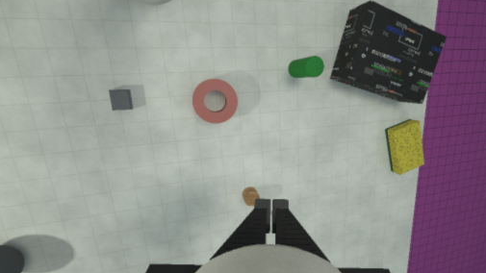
> how do i move the hand so it points straight at the box at pixel (387, 54), left/right and up/down
Measure in inches.
right 6.8; up 1.7
> Relative move from jaws to the block at pixel (120, 99)? Measure in inches.
left 8.0; up 0.0; forward 7.9
> How far in front of the end effector tip, along its axis, is the cylinder at pixel (306, 67)? Measure in inches.
8.9
> Up or down, and how much, to bring the fingers in line with the cylinder at pixel (306, 67) in the wrist camera picture? Measure in inches.
up 1.4
> How far do the fingertips need to slide left or right to match up with the cylinder at pixel (250, 195)? Measure in inches.
left 1.5
> What is the depth value of the box at pixel (387, 54)? Measure in inches.
15.4
